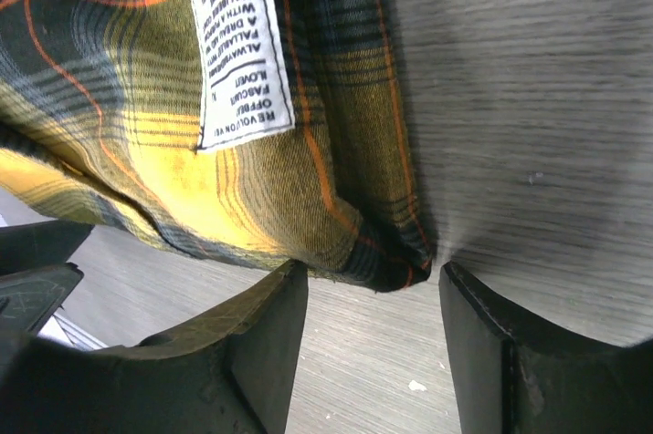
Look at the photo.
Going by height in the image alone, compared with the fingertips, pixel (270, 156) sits higher.
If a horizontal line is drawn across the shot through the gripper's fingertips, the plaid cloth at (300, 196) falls above it.
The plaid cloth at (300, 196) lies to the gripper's left.
